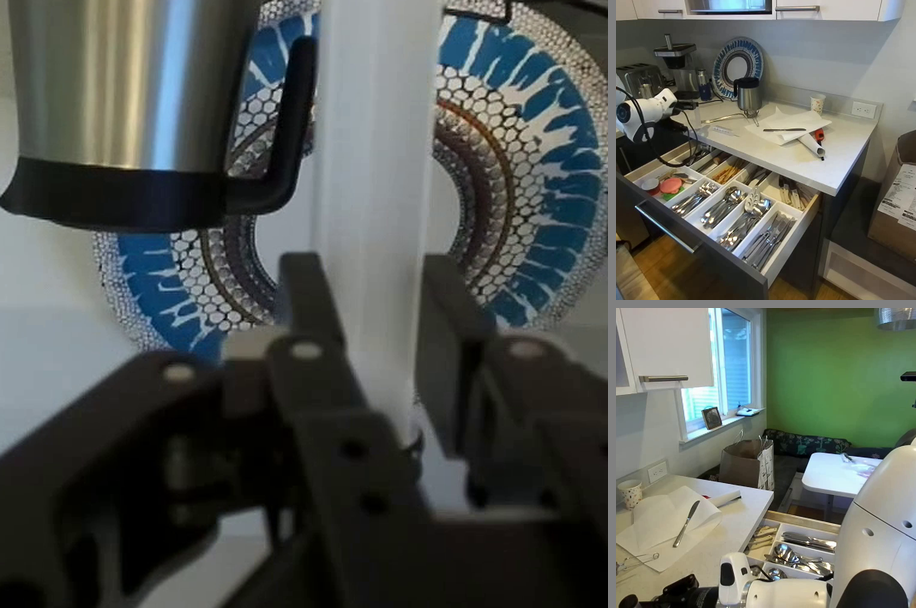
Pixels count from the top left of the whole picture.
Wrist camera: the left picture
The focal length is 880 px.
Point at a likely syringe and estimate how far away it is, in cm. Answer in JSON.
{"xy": [382, 77], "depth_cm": 15.9}
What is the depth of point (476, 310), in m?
0.142
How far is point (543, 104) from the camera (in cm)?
65.0
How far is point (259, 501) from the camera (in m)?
0.125
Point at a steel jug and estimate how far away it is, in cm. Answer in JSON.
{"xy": [119, 52], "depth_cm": 47.7}
